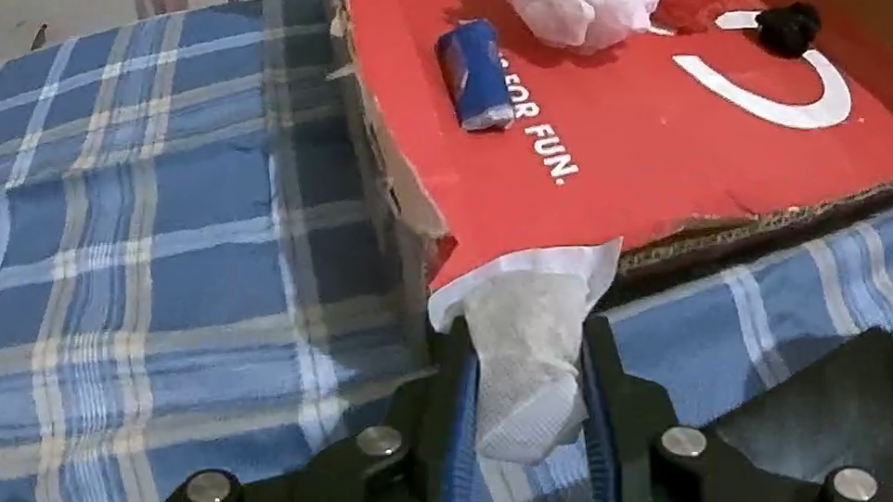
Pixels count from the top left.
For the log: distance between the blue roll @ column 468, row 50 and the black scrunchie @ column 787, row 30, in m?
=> About 0.219 m.
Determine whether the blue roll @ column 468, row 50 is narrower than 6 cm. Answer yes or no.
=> Yes
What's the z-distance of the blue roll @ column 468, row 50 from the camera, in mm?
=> It's roughly 275 mm from the lens.
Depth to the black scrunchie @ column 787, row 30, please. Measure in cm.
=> Close to 34.5 cm.
